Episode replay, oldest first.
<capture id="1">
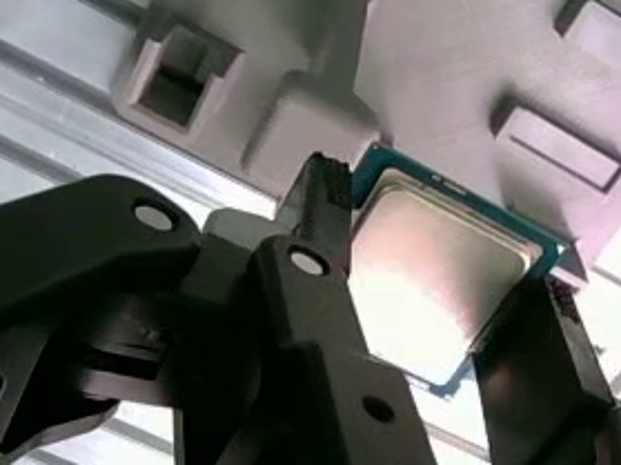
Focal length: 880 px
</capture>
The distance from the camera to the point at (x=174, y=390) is 11.4 cm.
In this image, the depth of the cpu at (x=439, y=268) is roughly 15.1 cm.
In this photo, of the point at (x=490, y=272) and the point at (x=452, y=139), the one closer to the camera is the point at (x=490, y=272).
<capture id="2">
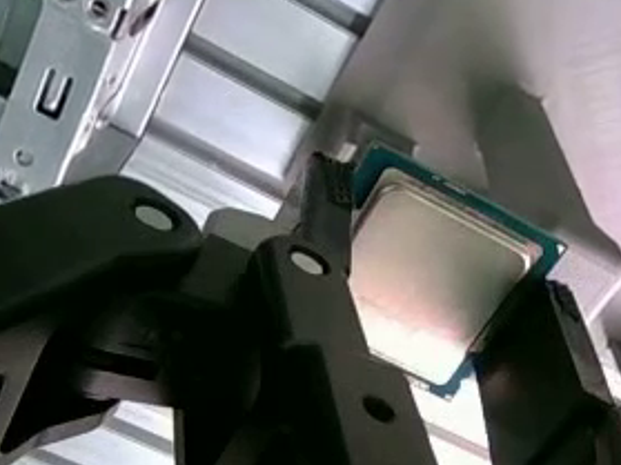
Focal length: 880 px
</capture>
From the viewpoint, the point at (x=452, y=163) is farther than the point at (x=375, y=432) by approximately 29.2 cm.
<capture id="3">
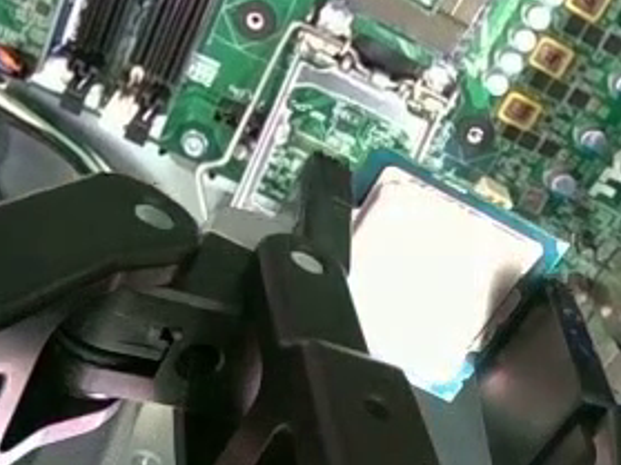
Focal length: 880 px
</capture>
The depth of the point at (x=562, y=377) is 12.9 cm.
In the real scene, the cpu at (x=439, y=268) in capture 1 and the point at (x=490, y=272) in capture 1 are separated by 0.9 cm, point to point.
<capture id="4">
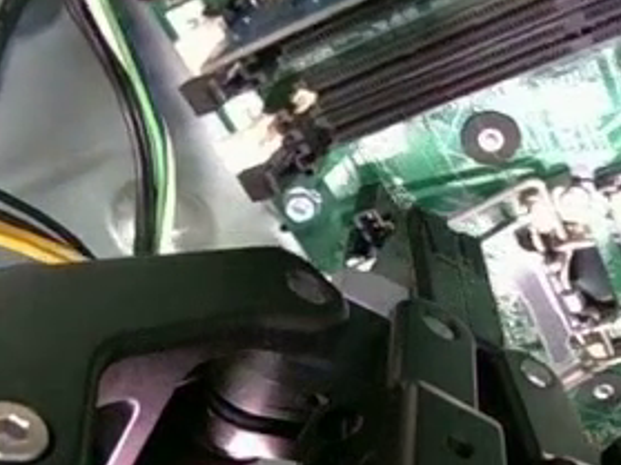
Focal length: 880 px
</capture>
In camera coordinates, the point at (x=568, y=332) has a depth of 20.1 cm.
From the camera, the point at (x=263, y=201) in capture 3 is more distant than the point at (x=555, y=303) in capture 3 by 14.5 cm.
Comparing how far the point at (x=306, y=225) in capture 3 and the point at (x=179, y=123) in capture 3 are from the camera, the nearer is the point at (x=306, y=225) in capture 3.
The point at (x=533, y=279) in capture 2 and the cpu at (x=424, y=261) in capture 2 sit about 1.9 cm from each other.
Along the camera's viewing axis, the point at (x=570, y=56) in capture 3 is 25.7 cm out.
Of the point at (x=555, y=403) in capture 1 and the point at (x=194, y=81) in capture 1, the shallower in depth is the point at (x=555, y=403) in capture 1.
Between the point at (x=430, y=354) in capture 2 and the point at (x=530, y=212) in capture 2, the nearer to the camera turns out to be the point at (x=430, y=354) in capture 2.
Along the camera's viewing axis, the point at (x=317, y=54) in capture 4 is 17.3 cm out.
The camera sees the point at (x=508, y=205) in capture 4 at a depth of 18.6 cm.
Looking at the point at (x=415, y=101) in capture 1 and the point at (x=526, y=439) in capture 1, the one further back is the point at (x=415, y=101) in capture 1.
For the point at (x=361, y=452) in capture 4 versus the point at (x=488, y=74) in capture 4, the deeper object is the point at (x=488, y=74) in capture 4.
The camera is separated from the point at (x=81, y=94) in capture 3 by 26.1 cm.
